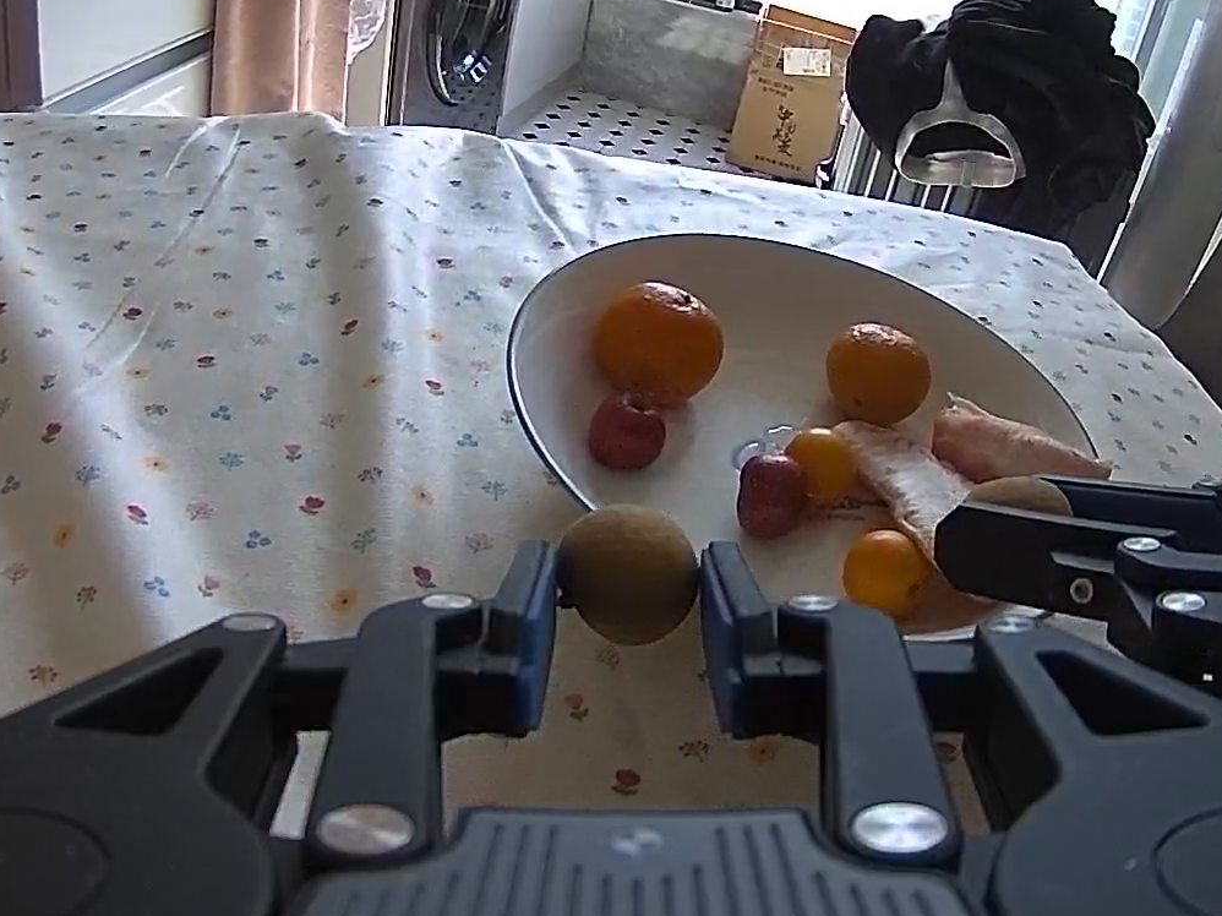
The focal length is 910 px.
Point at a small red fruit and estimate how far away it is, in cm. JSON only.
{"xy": [626, 434], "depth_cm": 28.6}
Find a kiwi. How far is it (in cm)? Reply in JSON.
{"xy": [626, 571], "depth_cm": 14.6}
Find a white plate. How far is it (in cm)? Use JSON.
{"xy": [781, 300], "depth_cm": 37.0}
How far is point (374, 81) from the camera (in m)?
1.575
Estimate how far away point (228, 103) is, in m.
1.128
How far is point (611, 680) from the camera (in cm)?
23.2
